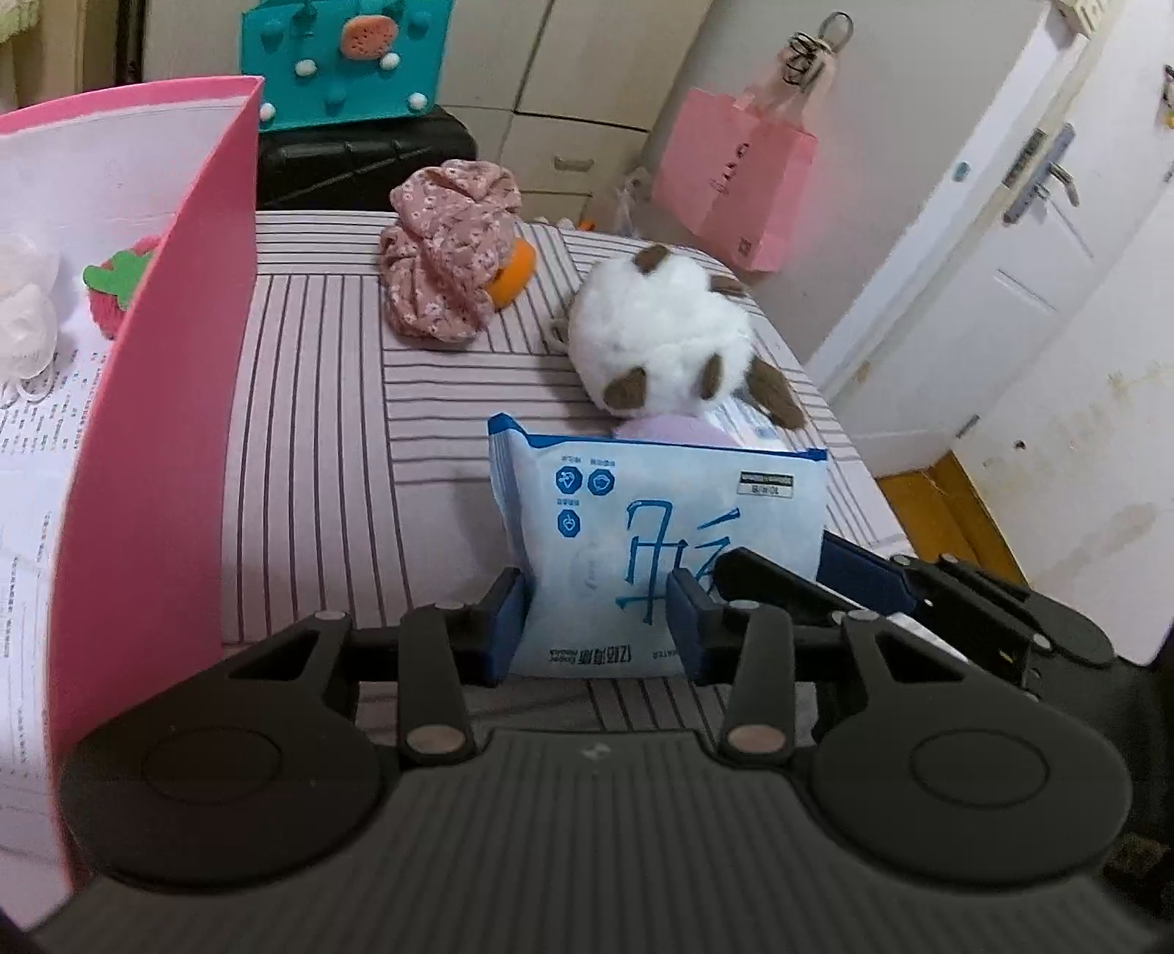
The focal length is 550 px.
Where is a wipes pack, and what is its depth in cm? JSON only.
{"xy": [601, 514], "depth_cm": 15.9}
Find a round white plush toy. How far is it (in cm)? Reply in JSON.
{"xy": [658, 339], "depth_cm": 21.4}
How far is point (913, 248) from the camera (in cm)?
69.5
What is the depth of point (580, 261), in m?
0.35
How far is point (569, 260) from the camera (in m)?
0.35
